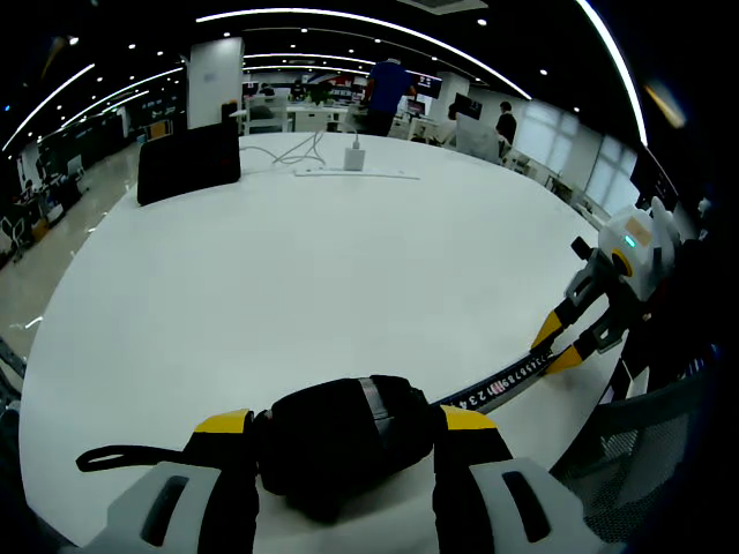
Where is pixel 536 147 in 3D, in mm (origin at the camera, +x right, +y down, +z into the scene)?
(3542, -2838, 3223)

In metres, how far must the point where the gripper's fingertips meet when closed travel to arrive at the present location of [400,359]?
0.08

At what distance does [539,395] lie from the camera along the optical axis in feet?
0.57

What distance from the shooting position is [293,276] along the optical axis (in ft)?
0.80

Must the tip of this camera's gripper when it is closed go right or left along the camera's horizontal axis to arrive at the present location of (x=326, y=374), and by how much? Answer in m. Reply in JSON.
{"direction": "left", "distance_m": 0.026}

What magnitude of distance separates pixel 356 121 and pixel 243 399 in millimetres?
3031

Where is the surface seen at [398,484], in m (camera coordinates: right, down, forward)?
(0.028, 0.125, 0.122)

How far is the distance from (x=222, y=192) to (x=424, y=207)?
36.8cm

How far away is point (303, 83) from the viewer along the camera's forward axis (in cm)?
407.6

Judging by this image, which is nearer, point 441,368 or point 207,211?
point 441,368

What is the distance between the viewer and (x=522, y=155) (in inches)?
132.02

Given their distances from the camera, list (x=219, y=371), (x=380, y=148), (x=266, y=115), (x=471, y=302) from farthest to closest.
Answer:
(x=266, y=115)
(x=380, y=148)
(x=471, y=302)
(x=219, y=371)

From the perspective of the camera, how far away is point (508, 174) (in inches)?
40.87

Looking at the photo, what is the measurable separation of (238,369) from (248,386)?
1.6 centimetres

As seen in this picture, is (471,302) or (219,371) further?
(471,302)

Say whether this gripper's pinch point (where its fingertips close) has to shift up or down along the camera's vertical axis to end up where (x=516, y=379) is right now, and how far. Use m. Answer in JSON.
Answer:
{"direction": "down", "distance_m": 0.021}

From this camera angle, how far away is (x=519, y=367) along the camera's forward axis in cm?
18.8

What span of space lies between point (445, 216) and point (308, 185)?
0.25 metres

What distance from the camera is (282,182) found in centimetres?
41.3

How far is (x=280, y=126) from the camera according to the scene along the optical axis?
2193mm

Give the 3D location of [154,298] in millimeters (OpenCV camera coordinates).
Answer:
(-208, 7, 191)

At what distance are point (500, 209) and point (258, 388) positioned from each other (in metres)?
0.63

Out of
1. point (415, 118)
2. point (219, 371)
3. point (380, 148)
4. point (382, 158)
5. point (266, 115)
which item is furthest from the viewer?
point (415, 118)

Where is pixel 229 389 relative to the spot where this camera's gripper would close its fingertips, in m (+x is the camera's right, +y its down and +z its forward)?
(-0.095, 0.012, 0.036)

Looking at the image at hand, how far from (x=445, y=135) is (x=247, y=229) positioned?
2835 millimetres

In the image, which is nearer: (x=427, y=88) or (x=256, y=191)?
(x=256, y=191)

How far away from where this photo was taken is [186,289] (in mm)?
208
